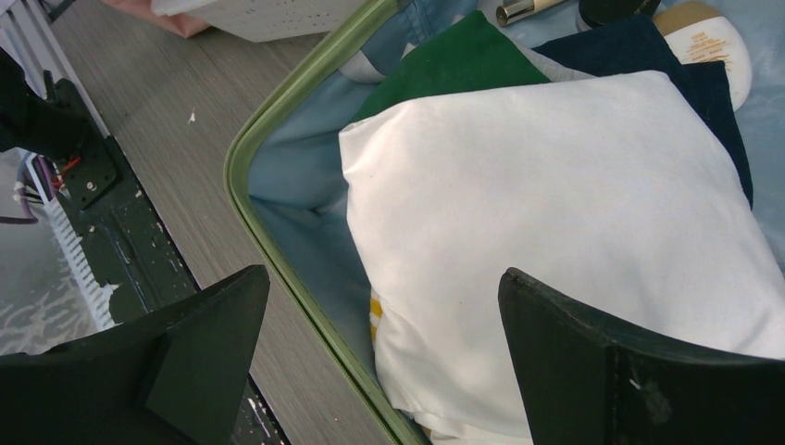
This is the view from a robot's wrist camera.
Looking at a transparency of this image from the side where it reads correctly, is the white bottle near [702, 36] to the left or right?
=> Right
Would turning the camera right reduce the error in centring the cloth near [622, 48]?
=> Yes
